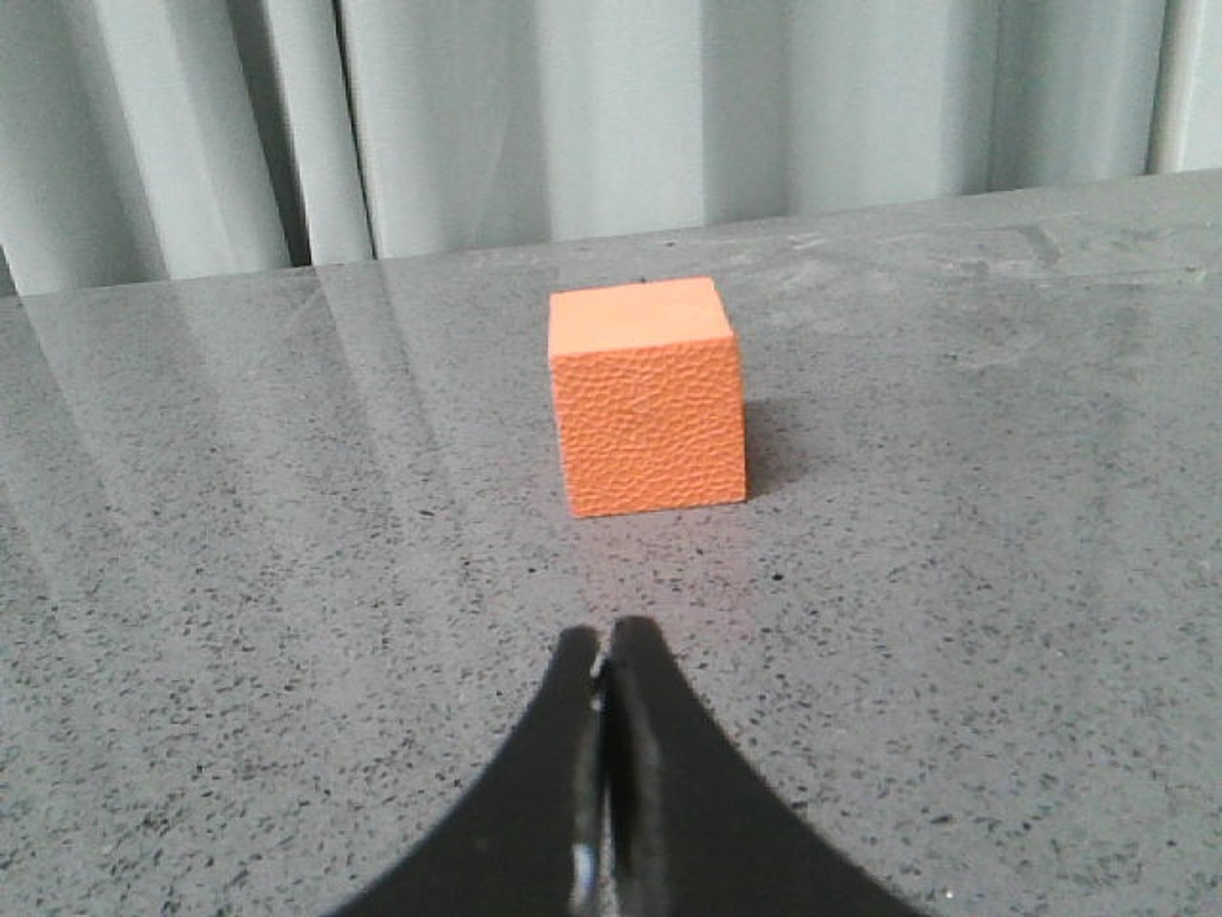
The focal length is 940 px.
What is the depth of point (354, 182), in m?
0.634
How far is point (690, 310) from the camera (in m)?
0.309
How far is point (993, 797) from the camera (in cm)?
19.7
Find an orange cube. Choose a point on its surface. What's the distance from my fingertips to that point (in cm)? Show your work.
Where the fingertips would meet: pixel (628, 694), depth ≈ 11.7 cm
Orange cube: pixel (642, 354), depth ≈ 28.7 cm
Forward = object depth − fingertip depth = 28.7 − 11.7 = 17.0 cm
Right of the fingertips ≈ 0.9 cm
Down from the fingertips ≈ -5.7 cm
Straight-line distance = √(forward² + right² + down²) = √(17.0² + 0.9² + (-5.7)²) = 18.0 cm
